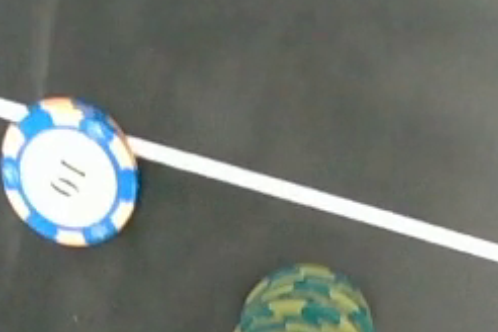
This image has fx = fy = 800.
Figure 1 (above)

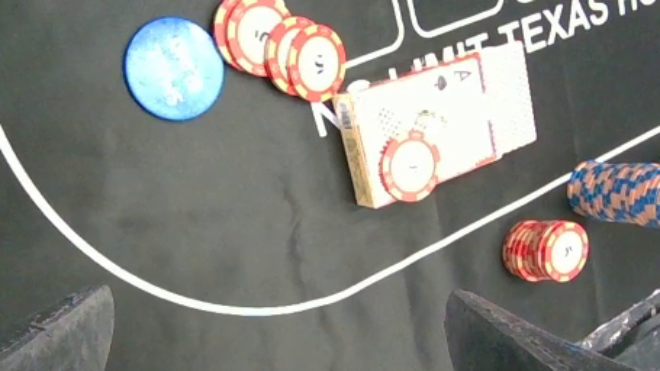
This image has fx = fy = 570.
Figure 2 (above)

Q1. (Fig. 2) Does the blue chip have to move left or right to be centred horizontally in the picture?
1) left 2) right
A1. 2)

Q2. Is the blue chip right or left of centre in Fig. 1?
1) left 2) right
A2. 1)

